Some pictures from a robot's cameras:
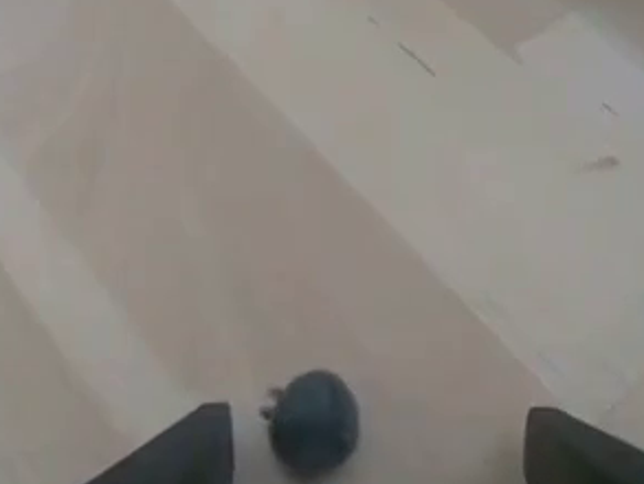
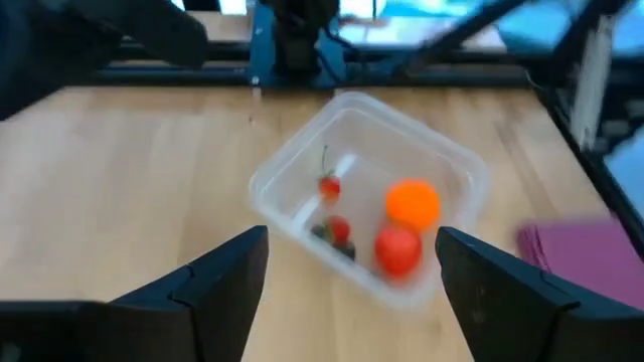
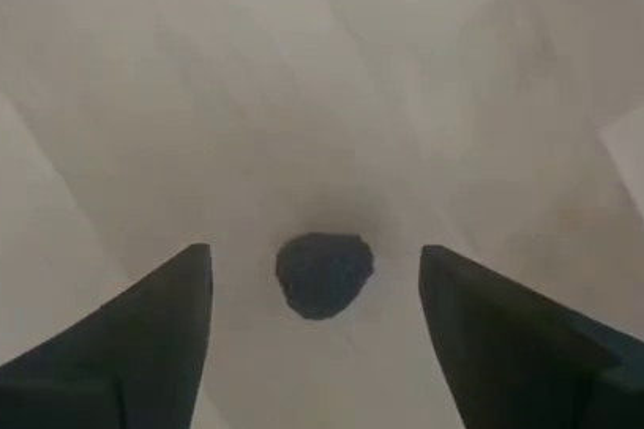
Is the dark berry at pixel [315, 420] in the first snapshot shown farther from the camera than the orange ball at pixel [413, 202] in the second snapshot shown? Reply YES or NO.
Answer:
NO
